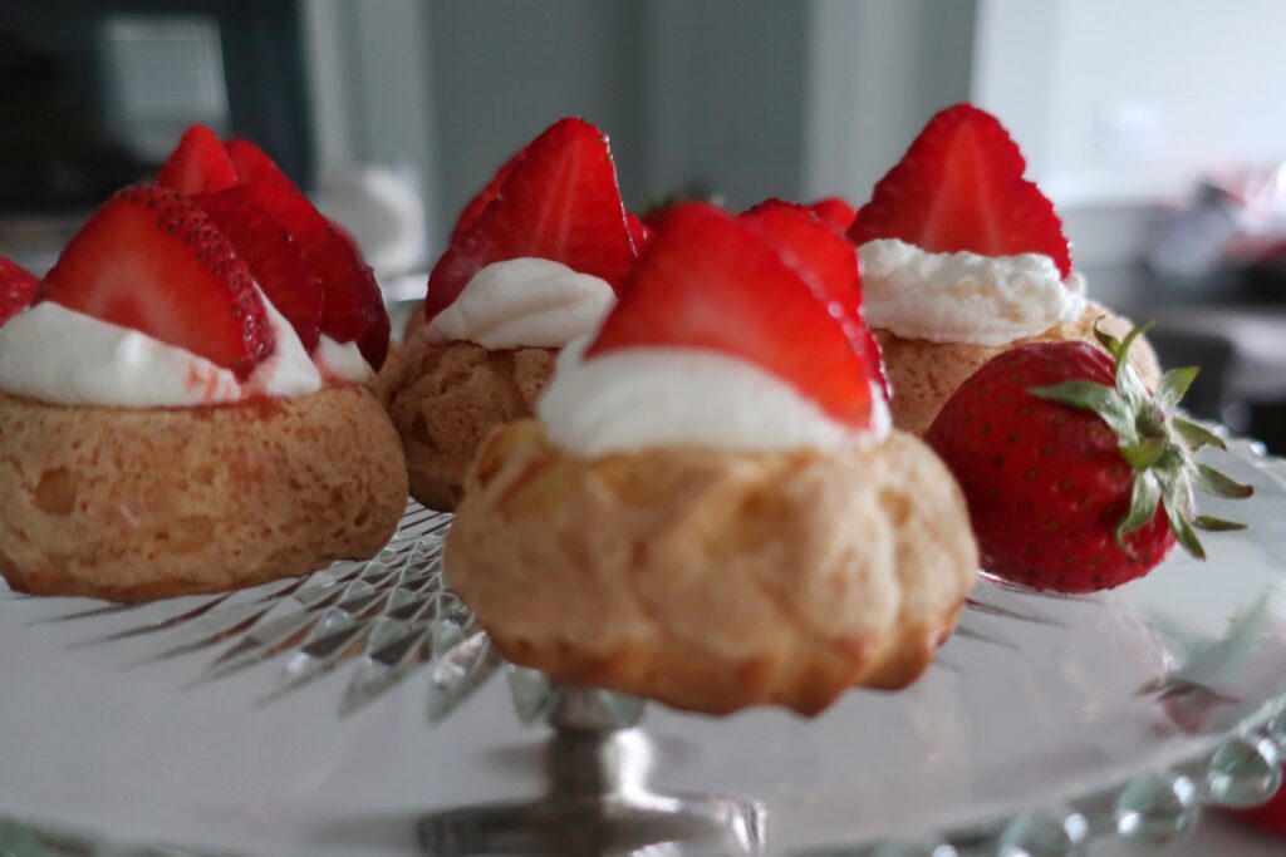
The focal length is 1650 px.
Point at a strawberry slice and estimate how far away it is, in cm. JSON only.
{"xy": [739, 309], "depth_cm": 18.3}
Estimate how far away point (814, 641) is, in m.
0.179
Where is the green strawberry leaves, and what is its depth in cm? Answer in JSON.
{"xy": [1154, 443], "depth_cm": 21.0}
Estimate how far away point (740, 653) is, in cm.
17.8
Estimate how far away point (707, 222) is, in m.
0.182
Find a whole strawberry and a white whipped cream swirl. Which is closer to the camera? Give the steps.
Whole strawberry: at (1076, 466), depth ≈ 20.9 cm
White whipped cream swirl: at (683, 404), depth ≈ 18.3 cm
Depths: 18.3 < 20.9
Closer to the camera: white whipped cream swirl
